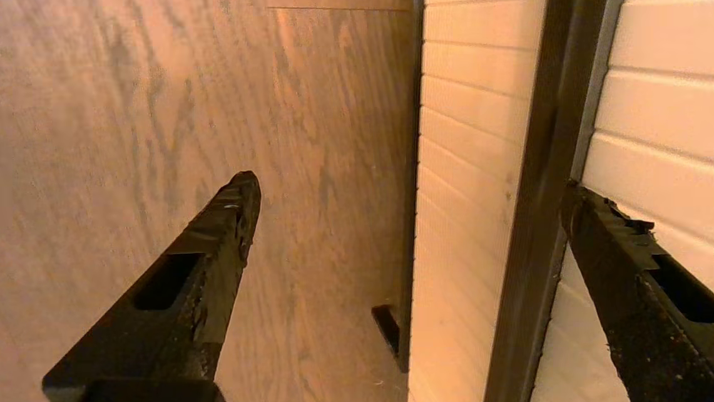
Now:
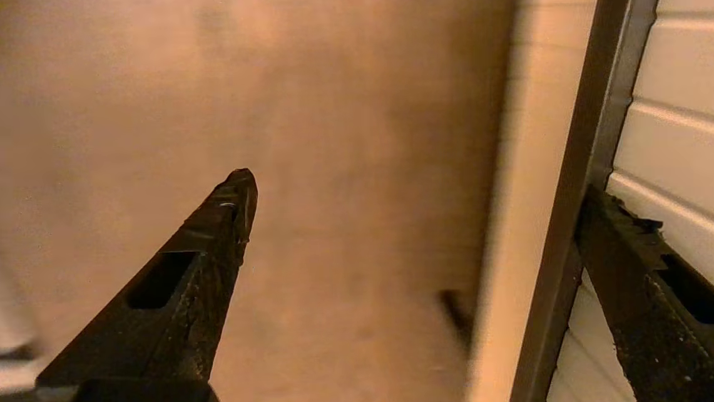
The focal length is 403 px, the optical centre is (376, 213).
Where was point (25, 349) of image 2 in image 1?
out of view
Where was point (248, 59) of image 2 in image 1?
[159, 91]
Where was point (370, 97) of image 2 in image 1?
[287, 124]
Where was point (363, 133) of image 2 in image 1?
[283, 159]
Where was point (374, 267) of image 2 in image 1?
[305, 288]
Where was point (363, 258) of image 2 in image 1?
[294, 280]
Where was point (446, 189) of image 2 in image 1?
[369, 208]
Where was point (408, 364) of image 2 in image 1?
[348, 381]
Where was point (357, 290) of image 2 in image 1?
[290, 312]
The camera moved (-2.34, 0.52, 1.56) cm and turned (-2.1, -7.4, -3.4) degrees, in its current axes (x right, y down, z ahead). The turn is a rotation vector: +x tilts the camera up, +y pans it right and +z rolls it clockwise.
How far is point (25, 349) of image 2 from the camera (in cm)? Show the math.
Same point in image 1: out of view, so can't triangulate
Depth by eye ≈ 42.9 cm
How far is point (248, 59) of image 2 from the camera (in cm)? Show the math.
Same point in image 1: (159, 91)
Lens distortion: small
With the camera's turn undone = (159, 91) rotated by (2.1, 7.4, 3.4) degrees = (227, 71)
Disparity in x = 227 - 248 = -21 px
Pixels from centre = 227 - 376 = -149 px
Depth = (focal length · move right - pixels from centre · move ahead) / disparity = (403 · (-2.34) - (-149) · 1.56) / (-21) = (-943.02 - (-232.44)) / (-21) = -710.58 / (-21) = 33.8 cm
